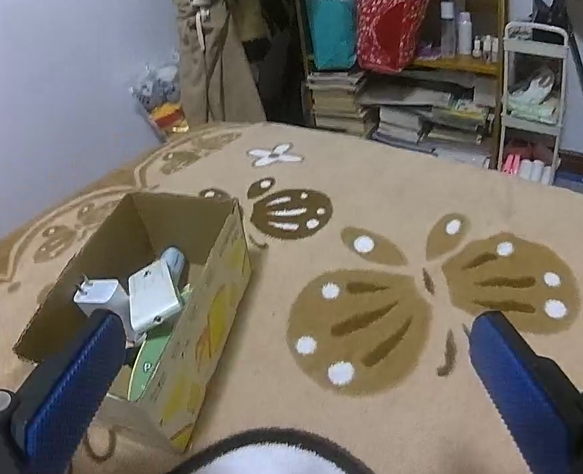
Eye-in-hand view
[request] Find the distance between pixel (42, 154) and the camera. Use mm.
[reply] about 1247mm
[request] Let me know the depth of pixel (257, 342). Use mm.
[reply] about 411mm
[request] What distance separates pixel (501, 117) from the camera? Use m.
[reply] about 1.056m
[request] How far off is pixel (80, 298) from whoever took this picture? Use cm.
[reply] about 36.3cm
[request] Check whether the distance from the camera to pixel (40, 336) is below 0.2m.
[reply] nope
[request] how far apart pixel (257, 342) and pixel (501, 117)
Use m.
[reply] about 1.022m
